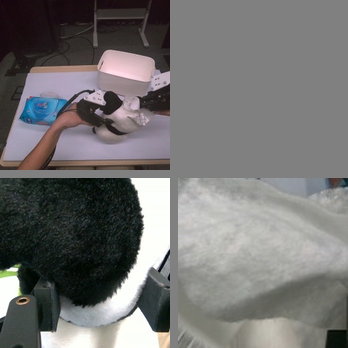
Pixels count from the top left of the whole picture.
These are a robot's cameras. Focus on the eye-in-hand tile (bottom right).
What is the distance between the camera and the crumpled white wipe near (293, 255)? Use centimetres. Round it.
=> around 8 cm
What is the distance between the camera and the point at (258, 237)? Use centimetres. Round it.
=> around 8 cm
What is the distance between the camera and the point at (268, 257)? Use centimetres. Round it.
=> around 8 cm
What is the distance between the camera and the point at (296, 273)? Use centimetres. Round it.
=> around 8 cm
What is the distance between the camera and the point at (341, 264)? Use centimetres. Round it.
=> around 8 cm
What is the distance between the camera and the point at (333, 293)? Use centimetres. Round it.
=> around 9 cm
